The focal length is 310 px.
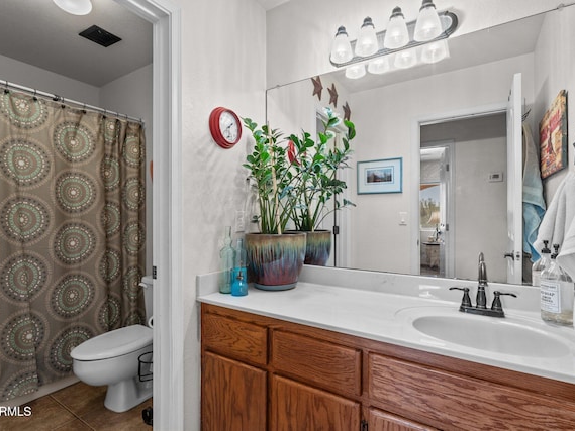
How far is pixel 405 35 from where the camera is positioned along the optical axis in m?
1.49

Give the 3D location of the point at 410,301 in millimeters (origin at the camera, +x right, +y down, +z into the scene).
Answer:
(542, 379, 1395)

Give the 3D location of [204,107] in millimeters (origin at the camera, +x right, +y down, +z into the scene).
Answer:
(-400, -520, 1507)

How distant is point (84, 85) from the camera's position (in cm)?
291

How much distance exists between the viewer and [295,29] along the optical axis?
6.02 feet

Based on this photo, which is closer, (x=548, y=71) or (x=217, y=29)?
(x=548, y=71)

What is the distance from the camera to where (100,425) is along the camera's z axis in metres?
1.75

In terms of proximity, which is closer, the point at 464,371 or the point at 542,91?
the point at 464,371

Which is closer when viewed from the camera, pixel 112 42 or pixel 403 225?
pixel 403 225

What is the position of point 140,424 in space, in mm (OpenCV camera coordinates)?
(-829, 1182, 1760)

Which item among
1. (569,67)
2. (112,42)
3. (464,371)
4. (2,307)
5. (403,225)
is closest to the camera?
(464,371)

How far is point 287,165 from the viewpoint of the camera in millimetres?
1816

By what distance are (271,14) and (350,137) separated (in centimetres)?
95

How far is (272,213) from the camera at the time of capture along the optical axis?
170 cm

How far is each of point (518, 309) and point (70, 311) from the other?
2665mm

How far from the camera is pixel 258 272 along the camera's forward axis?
158 centimetres

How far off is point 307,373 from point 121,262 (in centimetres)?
198

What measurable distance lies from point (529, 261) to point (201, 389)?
4.97 feet

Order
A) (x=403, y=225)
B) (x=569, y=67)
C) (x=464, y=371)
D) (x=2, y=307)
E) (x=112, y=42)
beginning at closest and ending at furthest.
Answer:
1. (x=464, y=371)
2. (x=569, y=67)
3. (x=403, y=225)
4. (x=2, y=307)
5. (x=112, y=42)

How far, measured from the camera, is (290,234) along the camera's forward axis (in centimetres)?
161

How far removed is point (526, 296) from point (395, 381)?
690 millimetres

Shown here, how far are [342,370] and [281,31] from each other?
1.83 m

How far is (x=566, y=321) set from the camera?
1.05 m
